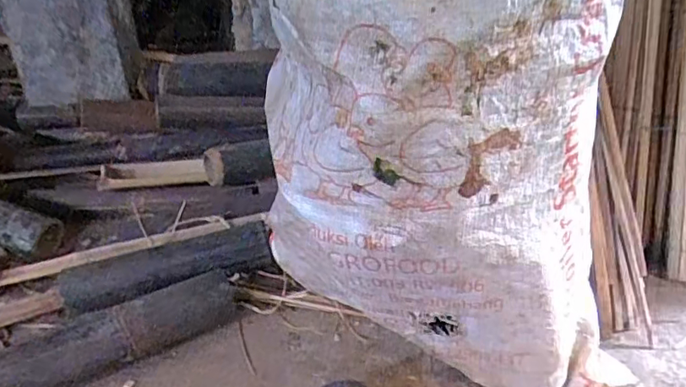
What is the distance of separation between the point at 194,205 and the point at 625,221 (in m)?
0.722

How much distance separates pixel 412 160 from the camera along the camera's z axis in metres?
0.460

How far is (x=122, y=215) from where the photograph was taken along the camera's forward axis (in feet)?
3.184

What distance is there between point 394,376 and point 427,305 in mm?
179

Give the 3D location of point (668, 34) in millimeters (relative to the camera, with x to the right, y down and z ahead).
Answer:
(486, -237, 799)

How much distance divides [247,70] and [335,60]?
2.430 ft

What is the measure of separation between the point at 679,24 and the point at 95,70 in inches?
42.88

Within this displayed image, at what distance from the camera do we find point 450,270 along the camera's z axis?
522 millimetres

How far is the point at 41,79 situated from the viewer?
1145 millimetres

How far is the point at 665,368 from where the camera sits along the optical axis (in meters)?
0.712

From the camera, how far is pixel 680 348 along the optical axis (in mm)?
741

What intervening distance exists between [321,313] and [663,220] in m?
0.557

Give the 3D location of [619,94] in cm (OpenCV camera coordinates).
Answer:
(42.2, -15.1, 81.8)

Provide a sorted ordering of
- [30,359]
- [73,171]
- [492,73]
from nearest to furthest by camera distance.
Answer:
[492,73] → [30,359] → [73,171]

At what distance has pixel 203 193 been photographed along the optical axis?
38.41 inches

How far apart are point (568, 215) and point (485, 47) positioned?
0.229m

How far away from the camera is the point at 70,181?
3.181 ft

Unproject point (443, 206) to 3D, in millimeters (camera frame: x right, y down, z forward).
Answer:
(89, 12, 478)

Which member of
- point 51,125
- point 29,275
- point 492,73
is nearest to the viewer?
point 492,73

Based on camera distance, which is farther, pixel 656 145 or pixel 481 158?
pixel 656 145

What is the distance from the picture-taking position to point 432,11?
1.362 ft

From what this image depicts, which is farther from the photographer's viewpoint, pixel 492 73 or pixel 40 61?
pixel 40 61

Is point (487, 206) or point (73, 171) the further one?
point (73, 171)
